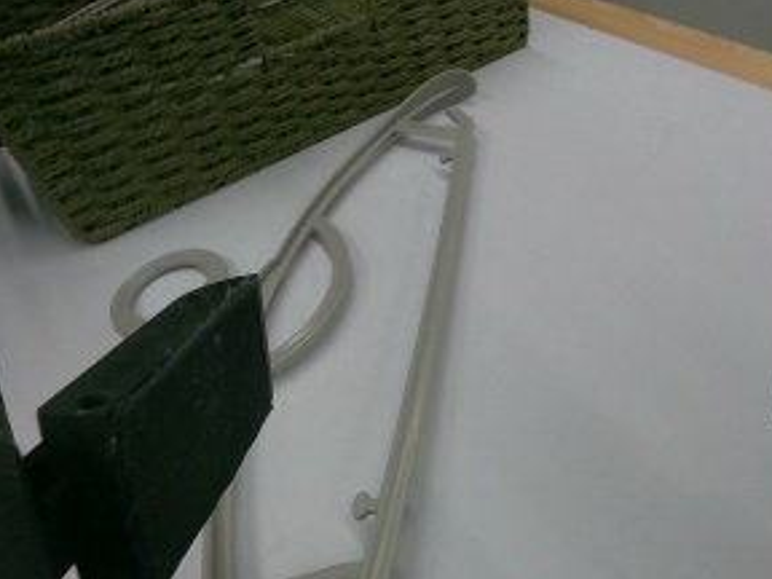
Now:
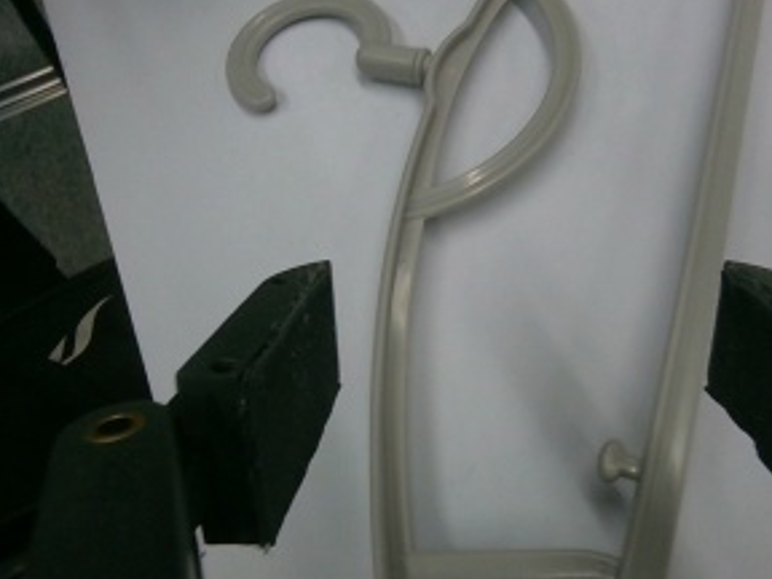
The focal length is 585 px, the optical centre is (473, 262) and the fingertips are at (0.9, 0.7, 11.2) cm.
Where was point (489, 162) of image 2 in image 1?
[292, 339]
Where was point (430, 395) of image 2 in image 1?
[253, 499]
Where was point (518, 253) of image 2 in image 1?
[316, 394]
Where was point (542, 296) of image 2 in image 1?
[330, 419]
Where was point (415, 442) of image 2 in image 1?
[242, 533]
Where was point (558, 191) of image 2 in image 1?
[341, 350]
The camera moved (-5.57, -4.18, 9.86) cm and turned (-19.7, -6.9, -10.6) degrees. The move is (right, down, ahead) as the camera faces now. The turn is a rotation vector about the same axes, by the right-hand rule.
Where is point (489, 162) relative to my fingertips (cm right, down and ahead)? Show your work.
Same point in image 1: (292, 339)
Lens distortion: small
Corrected for the turn = (292, 339) rotated by (19.7, 6.9, 10.6) degrees = (372, 109)
Shift in x = 372 - 489 = -117 px
Pixels from centre = 372 - 473 = -101 px
Depth = (focal length × move right - pixels from centre × move ahead) / shift = (585 × (-5.57) - (-101) × 9.86) / (-117) = (-3258.45 - (-995.86)) / (-117) = -2262.59 / (-117) = 19.3 cm
Right of the camera = (x - centre x) × depth / focal length = (489 - 473) × 19.3 / 585 = 0.5 cm
Down from the camera = (y - centre y) × depth / focal length = (162 - 262) × 19.3 / 585 = -3.3 cm
Offset = (right, down, depth) - fingertips = (0.5, -3.3, 19.3) - (0.9, 0.7, 11.2) = (-0.4, -4.0, 8.1) cm
Between the fingers? no
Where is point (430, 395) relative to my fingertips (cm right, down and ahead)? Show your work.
Same point in image 1: (253, 499)
Lens distortion: small
Corrected for the turn = (253, 499) rotated by (19.7, 6.9, 10.6) degrees = (323, 249)
Shift in y = 249 - 395 = -146 px
Pixels from centre = 249 - 262 = -13 px
Depth = (focal length × move down - pixels from centre × move ahead) / shift = (585 × (-4.18) - (-13) × 9.86) / (-146) = (-2445.3 - (-128.18)) / (-146) = -2317.12 / (-146) = 15.9 cm
Right of the camera = (x - centre x) × depth / focal length = (430 - 473) × 15.9 / 585 = -1.2 cm
Down from the camera = (y - centre y) × depth / focal length = (395 - 262) × 15.9 / 585 = 3.6 cm
Offset = (right, down, depth) - fingertips = (-1.2, 3.6, 15.9) - (0.9, 0.7, 11.2) = (-2.1, 2.9, 4.7) cm
Between the fingers? no
